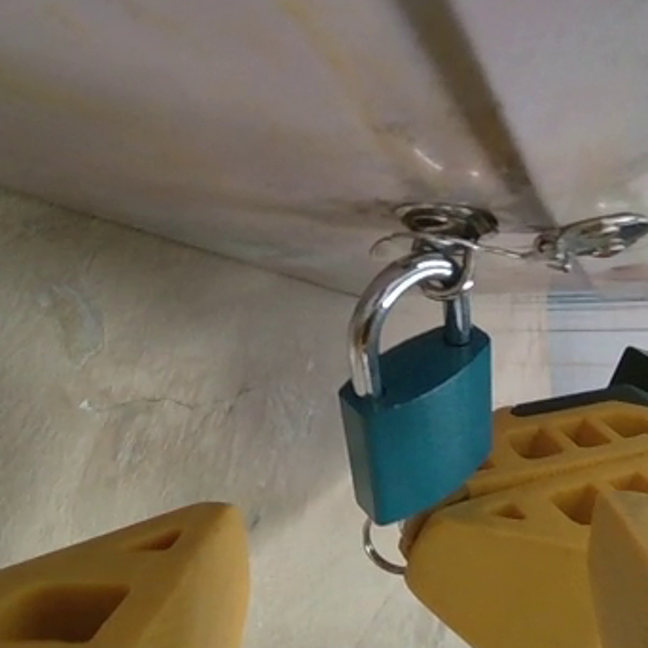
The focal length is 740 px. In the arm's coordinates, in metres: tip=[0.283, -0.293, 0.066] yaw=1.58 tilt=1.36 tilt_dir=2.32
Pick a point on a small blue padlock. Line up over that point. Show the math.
Small blue padlock: at (415, 400)
Going straight down, the gripper lands at: (72, 514)
Error right in the image ≈ 0.008 m
Error up in the image ≈ 0.017 m
Image right, in the arm's axes = (cos(yaw), sin(yaw)) = (cos(1.58), sin(1.58)) = (-0.009, 1.000)
Image up, in the arm's axes = (-sin(yaw), cos(yaw)) = (-1.000, -0.009)
Move = error right * image right + error up * image up = 0.008 * (-0.009, 1.000) + 0.017 * (-1.000, -0.009) = (-0.017, 0.008) m
Goal = tip + move = (0.283, -0.293) + (-0.017, 0.008) = (0.266, -0.285) m
Distance to move = sqrt((-0.017)^2 + 0.008^2) = 0.019 m
Lined up before the move (within 0.02 m)? 0.019 < 0.02, so yes
